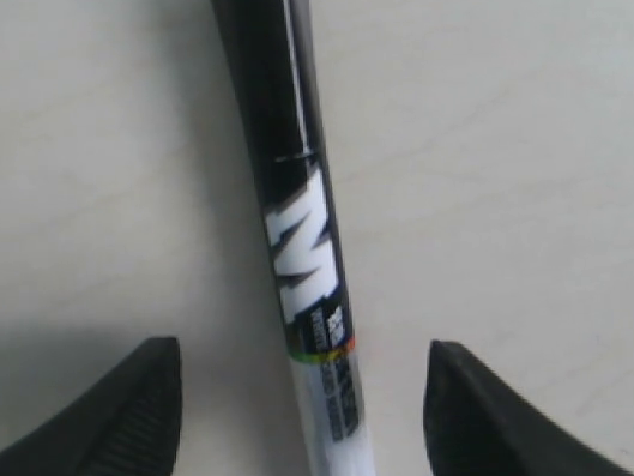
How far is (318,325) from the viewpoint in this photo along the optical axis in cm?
11.9

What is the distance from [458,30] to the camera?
114 millimetres

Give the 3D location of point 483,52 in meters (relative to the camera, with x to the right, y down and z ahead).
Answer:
(0.033, -0.036, 0.116)

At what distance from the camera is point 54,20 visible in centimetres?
10.7

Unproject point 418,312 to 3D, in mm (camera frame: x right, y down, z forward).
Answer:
(23, 17, 137)

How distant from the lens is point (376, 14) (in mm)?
112

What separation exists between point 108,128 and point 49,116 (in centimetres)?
1.1

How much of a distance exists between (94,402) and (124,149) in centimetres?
5.1

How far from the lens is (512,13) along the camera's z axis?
0.114m

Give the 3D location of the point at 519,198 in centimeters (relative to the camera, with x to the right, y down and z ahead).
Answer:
(4.4, -0.9, 12.9)

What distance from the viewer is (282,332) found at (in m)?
0.136

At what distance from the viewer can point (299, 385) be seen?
0.421ft

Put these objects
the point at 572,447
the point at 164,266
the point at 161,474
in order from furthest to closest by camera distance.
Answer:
the point at 164,266
the point at 161,474
the point at 572,447

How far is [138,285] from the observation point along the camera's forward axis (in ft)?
0.420

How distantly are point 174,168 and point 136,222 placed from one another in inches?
0.57

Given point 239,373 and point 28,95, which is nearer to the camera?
point 28,95

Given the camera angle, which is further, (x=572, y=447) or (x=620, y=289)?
(x=620, y=289)

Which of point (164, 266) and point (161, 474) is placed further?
point (164, 266)

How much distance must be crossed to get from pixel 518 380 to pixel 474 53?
0.080 m

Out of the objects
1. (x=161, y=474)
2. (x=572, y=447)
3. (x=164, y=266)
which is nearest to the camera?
(x=572, y=447)

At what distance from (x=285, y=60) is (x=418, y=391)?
87 millimetres

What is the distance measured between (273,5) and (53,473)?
0.250ft

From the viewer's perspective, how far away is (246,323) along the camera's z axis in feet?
0.440
